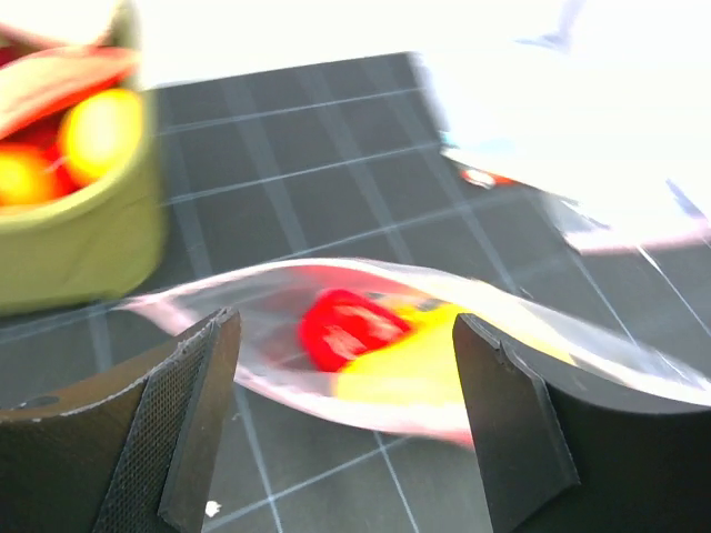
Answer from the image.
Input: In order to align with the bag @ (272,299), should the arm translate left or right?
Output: Left
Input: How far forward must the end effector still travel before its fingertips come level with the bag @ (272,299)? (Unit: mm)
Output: 174 mm
